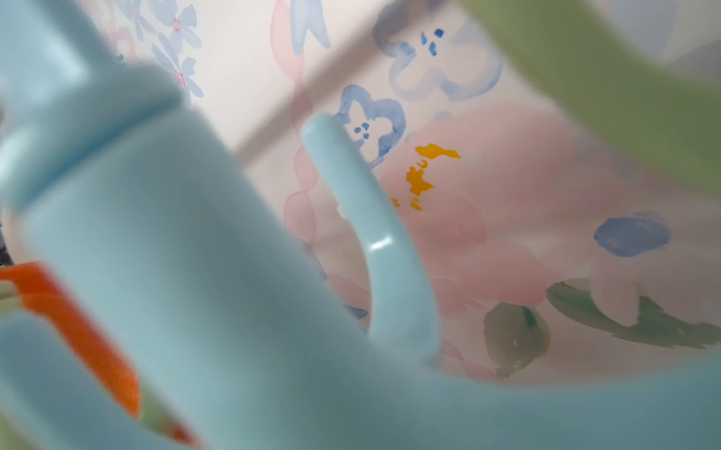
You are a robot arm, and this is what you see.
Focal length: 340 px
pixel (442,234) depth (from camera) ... 28.0 cm
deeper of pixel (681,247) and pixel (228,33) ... pixel (228,33)
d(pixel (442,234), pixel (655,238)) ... 11.8 cm
